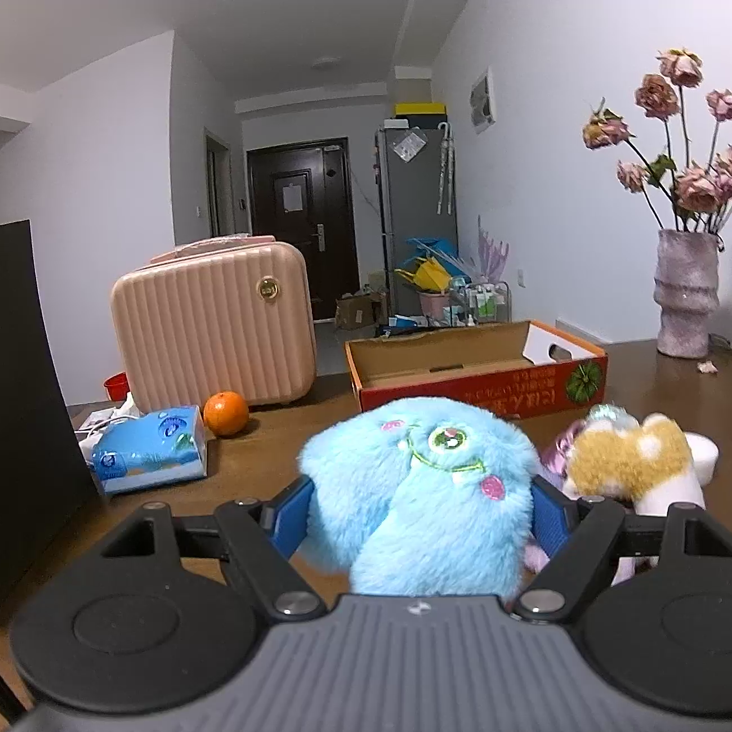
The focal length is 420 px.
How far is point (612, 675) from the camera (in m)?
0.040
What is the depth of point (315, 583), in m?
0.276
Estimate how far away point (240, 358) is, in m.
0.551
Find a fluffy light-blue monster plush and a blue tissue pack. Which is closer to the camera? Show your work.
Fluffy light-blue monster plush: pixel (422, 504), depth ≈ 12.1 cm
Blue tissue pack: pixel (159, 448), depth ≈ 38.7 cm
Compare the depths: 12.1 < 38.7
Closer: fluffy light-blue monster plush
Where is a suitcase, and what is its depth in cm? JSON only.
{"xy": [215, 316], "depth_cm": 52.4}
